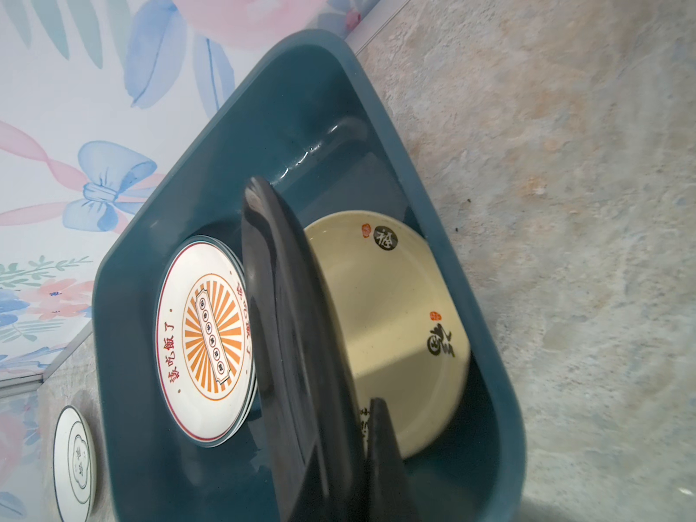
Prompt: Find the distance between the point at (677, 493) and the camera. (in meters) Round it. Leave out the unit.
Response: 0.13

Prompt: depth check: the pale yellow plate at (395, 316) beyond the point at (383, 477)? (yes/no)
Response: yes

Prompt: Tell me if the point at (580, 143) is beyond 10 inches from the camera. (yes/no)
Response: no

